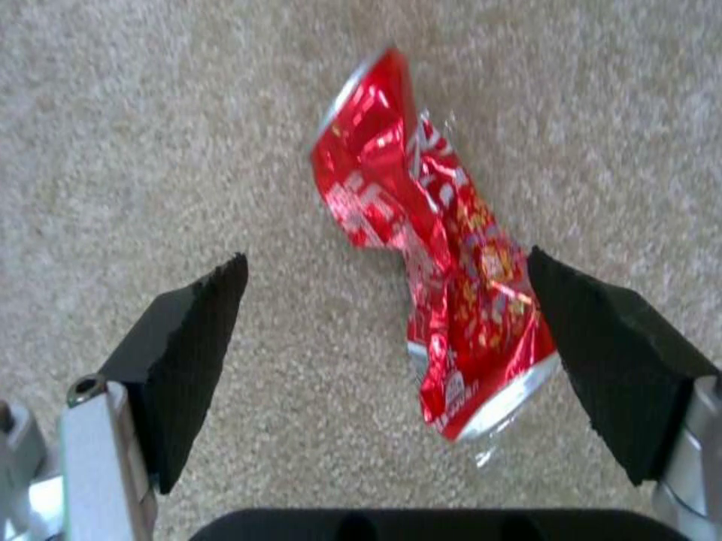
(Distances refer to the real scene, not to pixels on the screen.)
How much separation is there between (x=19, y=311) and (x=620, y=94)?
0.322 m

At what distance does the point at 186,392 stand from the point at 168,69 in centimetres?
15.4

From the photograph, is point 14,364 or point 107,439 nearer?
point 107,439

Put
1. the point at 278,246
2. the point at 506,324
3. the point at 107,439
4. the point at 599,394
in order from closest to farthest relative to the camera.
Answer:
the point at 107,439
the point at 599,394
the point at 506,324
the point at 278,246

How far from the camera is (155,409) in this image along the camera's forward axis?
0.246 feet

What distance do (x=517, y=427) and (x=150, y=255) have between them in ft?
0.635

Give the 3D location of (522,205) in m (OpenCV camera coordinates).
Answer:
(0.085, -0.027, 0.194)

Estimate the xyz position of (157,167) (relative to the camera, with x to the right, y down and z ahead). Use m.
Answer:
(-0.104, -0.040, 0.184)

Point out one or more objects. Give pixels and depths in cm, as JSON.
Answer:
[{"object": "crushed red metal can", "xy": [432, 256], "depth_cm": 15.2}]

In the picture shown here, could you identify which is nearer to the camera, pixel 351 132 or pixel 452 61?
pixel 351 132

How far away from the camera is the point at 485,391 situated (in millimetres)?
137

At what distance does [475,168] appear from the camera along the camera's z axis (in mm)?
194

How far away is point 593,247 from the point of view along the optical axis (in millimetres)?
194

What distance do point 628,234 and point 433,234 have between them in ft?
0.400

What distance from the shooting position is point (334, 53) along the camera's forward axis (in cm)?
19.4

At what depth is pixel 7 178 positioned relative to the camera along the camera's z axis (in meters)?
0.179

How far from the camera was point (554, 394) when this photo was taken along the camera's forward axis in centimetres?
18.5

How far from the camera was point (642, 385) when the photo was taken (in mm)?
79
